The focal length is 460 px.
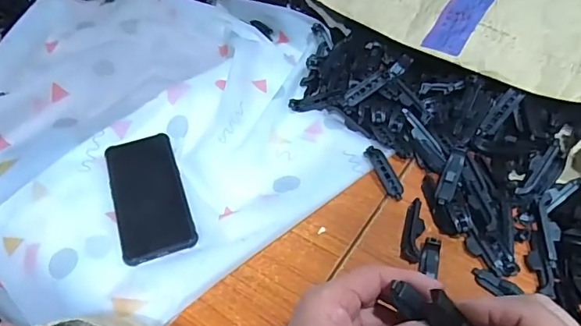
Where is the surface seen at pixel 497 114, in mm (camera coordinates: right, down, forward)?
(240, -57, 532)

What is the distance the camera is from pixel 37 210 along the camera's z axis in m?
0.49

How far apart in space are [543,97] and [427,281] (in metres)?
0.32

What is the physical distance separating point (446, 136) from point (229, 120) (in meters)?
0.26

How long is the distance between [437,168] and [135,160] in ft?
1.13

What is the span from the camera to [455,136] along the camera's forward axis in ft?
1.79

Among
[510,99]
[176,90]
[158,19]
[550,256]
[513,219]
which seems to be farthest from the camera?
[158,19]

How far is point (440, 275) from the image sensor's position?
453 mm

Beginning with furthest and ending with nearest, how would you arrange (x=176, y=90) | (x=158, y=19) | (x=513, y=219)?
(x=158, y=19)
(x=176, y=90)
(x=513, y=219)

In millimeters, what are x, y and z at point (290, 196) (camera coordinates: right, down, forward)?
(0, 37, 503)

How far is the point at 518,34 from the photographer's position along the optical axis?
0.53 m

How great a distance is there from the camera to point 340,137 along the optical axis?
56.9 cm

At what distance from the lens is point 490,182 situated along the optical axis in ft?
1.61

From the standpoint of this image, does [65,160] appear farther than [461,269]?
Yes

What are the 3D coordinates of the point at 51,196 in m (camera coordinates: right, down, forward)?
(-0.263, 0.037, 0.503)

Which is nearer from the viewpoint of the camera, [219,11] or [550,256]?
[550,256]

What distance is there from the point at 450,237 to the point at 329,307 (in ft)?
0.79

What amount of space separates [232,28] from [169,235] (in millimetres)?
341

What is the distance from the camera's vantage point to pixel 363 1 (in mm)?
632

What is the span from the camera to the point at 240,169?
20.92 inches

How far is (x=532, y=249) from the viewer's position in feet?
1.49

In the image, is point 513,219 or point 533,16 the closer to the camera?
point 513,219

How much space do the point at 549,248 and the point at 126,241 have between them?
1.364 ft
